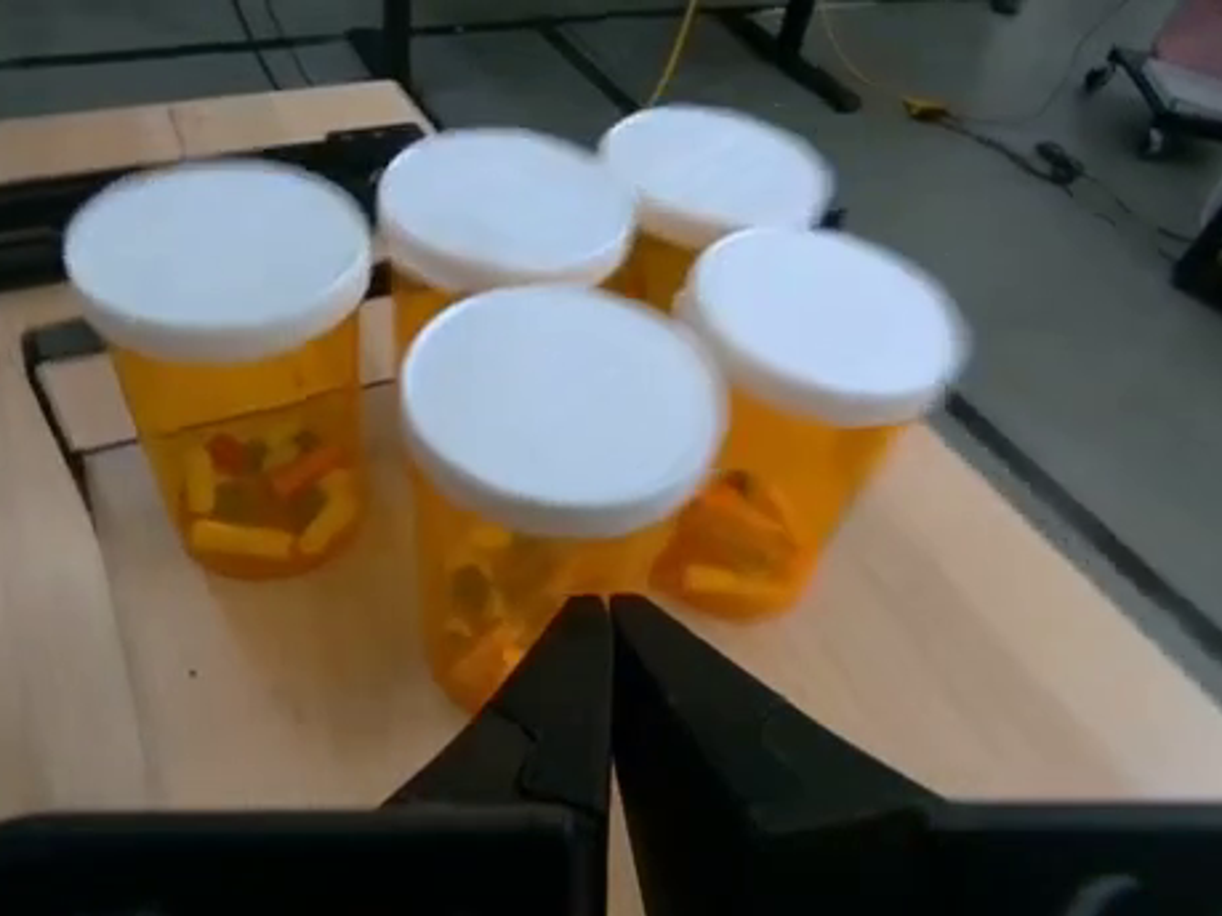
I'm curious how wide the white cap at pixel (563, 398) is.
The white cap at pixel (563, 398) measures 1.7 inches across.
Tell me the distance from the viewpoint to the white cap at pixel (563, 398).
The depth of the white cap at pixel (563, 398) is 4.7 inches.
